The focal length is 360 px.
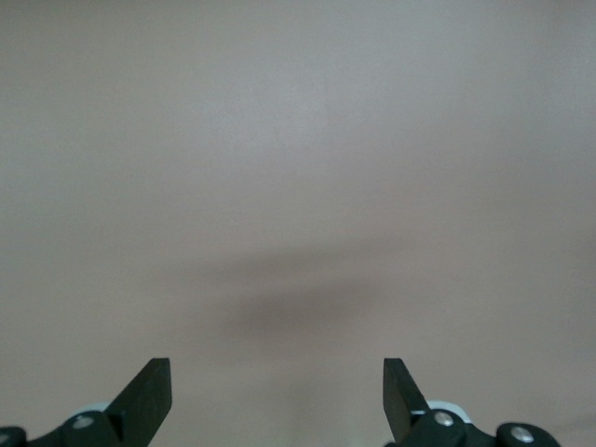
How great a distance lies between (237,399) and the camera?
2.063 feet

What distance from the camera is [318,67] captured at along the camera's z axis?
1.776 ft

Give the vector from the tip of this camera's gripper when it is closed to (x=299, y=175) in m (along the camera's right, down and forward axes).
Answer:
(0.008, -0.144, 0.403)

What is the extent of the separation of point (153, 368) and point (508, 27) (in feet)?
2.15

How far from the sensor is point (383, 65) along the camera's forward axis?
544mm

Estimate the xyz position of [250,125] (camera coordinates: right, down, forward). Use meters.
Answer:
(-0.078, -0.157, 0.552)

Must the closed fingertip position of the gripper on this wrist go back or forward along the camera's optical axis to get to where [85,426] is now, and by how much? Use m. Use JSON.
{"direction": "back", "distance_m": 0.063}

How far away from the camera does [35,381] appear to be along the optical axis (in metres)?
0.61

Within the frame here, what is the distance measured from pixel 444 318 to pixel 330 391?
0.777 ft

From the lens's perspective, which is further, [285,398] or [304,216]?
[285,398]

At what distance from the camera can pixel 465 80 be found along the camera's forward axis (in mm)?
552

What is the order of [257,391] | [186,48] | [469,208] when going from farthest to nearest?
[257,391], [469,208], [186,48]

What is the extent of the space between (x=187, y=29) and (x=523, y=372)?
79.7 cm

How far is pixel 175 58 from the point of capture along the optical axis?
532mm

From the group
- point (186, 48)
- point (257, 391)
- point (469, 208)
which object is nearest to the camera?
point (186, 48)

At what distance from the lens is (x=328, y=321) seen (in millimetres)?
610

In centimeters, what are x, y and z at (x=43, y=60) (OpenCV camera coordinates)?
(-37.9, -24.6, 52.6)

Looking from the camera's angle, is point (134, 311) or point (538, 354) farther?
point (538, 354)

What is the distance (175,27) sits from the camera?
0.53 metres

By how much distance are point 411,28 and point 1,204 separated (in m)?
0.69

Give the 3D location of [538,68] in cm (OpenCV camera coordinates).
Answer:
(36.7, -24.6, 55.3)

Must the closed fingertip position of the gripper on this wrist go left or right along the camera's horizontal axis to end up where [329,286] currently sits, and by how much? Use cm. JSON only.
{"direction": "right", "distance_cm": 5.7}

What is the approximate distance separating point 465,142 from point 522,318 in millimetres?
323

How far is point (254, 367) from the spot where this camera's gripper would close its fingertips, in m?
0.49

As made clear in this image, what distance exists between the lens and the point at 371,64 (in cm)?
54.3

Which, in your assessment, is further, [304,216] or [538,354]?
[538,354]
